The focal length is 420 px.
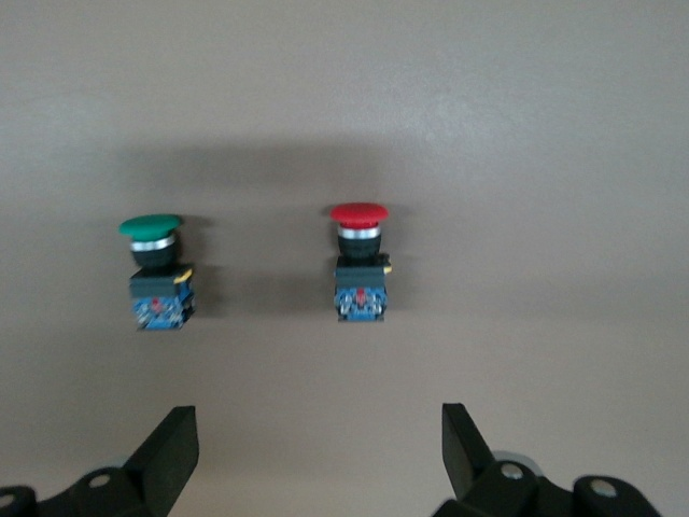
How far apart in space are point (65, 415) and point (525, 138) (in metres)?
0.429

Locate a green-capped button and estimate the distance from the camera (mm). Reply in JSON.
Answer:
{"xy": [154, 270], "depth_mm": 299}

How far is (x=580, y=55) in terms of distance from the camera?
0.265m

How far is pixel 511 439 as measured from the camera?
348 mm

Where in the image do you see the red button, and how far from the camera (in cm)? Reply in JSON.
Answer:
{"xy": [360, 264], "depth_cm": 28.6}

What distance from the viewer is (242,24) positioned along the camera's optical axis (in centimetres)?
26.6

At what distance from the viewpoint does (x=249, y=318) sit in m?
0.325

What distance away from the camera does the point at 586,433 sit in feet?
1.132

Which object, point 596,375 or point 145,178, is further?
point 596,375

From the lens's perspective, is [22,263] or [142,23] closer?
[142,23]

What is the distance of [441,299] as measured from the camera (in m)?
0.316

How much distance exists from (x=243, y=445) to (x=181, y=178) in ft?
0.750

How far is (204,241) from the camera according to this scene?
309mm

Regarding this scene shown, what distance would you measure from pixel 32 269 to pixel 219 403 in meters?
0.178

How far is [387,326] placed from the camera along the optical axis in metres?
0.323

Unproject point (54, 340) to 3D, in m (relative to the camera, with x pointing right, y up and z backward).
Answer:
(-0.237, -0.065, -0.335)

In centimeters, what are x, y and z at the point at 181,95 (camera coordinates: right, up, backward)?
(-11.2, 11.1, -27.9)

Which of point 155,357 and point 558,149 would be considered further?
point 155,357

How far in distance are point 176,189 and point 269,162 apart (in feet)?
0.233
